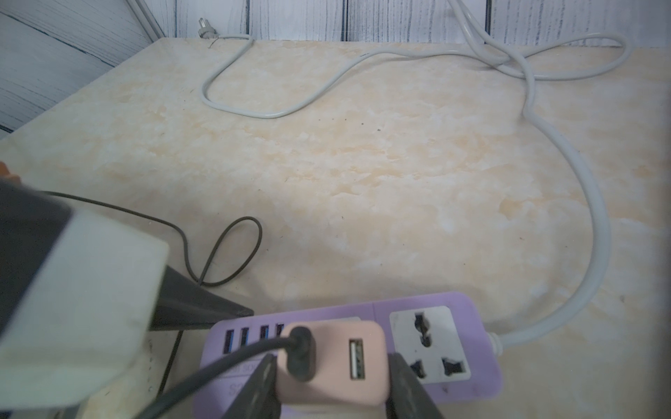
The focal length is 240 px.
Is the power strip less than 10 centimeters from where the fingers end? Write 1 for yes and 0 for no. 1
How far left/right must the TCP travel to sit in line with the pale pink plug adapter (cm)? Maybe 0.5 centimeters to the right.
